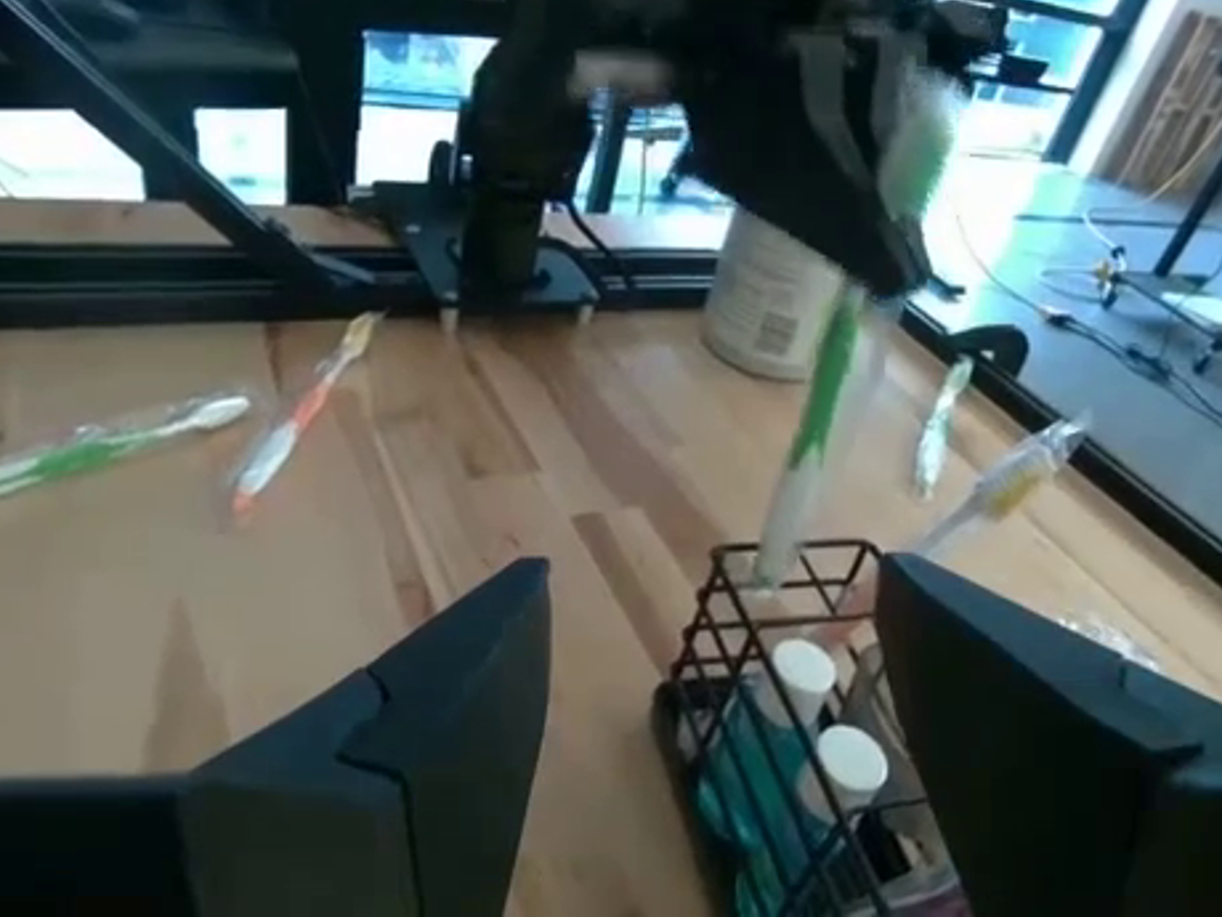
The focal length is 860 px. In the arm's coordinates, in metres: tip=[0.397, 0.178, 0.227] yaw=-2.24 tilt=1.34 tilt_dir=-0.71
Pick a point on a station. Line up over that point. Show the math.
Station: at (803, 718)
Where the gripper would land: below the image
Offset right in the image ≈ 0.066 m
Offset up in the image ≈ 0.099 m
Image right, in the arm's axes = (cos(yaw), sin(yaw)) = (cos(-2.24), sin(-2.24)) = (-0.620, -0.784)
Image up, in the arm's axes = (-sin(yaw), cos(yaw)) = (0.784, -0.620)
Move = offset right * image right + offset up * image up = 0.066 * (-0.620, -0.784) + 0.099 * (0.784, -0.620) = (0.037, -0.113) m
Target = tip + move = (0.397, 0.178) + (0.037, -0.113) = (0.434, 0.065) m
Distance to move = sqrt(0.037^2 + (-0.113)^2) = 0.119 m
Lined up already (within 0.02 m)? 0.119 >= 0.02, so no
